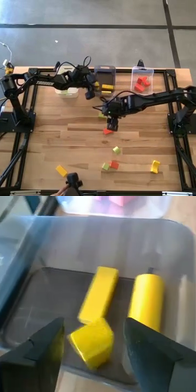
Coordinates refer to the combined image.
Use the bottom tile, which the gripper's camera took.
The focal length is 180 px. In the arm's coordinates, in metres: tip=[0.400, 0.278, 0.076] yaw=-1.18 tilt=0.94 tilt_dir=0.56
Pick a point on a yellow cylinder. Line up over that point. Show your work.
Yellow cylinder: pixel (146, 302)
Spot straight below the gripper: (109, 354)
Error right in the picture ≈ 0.041 m
Error up in the picture ≈ 0.042 m
Picture right, in the arm's axes = (cos(yaw), sin(yaw)) = (cos(-1.18), sin(-1.18)) = (0.381, -0.925)
Picture up, in the arm's axes = (-sin(yaw), cos(yaw)) = (0.925, 0.381)
Move = error right * picture right + error up * picture up = 0.041 * (0.381, -0.925) + 0.042 * (0.925, 0.381) = (0.054, -0.022) m
New position = tip + move = (0.400, 0.278) + (0.054, -0.022) = (0.454, 0.256) m
Length of the move = sqrt(0.054^2 + (-0.022)^2) = 0.058 m
Already lined up (within 0.02 m)? 0.058 >= 0.02, so no
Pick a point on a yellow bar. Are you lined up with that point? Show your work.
Yellow bar: pixel (99, 295)
Spot straight below the gripper: (109, 354)
Error right in the picture ≈ -0.005 m
Error up in the picture ≈ 0.062 m
Picture right, in the arm's axes = (cos(yaw), sin(yaw)) = (cos(-1.18), sin(-1.18)) = (0.381, -0.925)
Picture up, in the arm's axes = (-sin(yaw), cos(yaw)) = (0.925, 0.381)
Move = error right * picture right + error up * picture up = -0.005 * (0.381, -0.925) + 0.062 * (0.925, 0.381) = (0.055, 0.028) m
New position = tip + move = (0.400, 0.278) + (0.055, 0.028) = (0.455, 0.306) m
Length of the move = sqrt(0.055^2 + 0.028^2) = 0.062 m
Lined up (within 0.02 m)? 0.062 >= 0.02, so no
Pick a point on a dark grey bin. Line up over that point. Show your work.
Dark grey bin: pixel (180, 261)
Spot straight below the gripper: (109, 354)
Error right in the picture ≈ 0.072 m
Error up in the picture ≈ 0.062 m
Picture right, in the arm's axes = (cos(yaw), sin(yaw)) = (cos(-1.18), sin(-1.18)) = (0.381, -0.925)
Picture up, in the arm's axes = (-sin(yaw), cos(yaw)) = (0.925, 0.381)
Move = error right * picture right + error up * picture up = 0.072 * (0.381, -0.925) + 0.062 * (0.925, 0.381) = (0.085, -0.043) m
New position = tip + move = (0.400, 0.278) + (0.085, -0.043) = (0.485, 0.235) m
Length of the move = sqrt(0.085^2 + (-0.043)^2) = 0.095 m
Already lined up (within 0.02 m)? 0.095 >= 0.02, so no
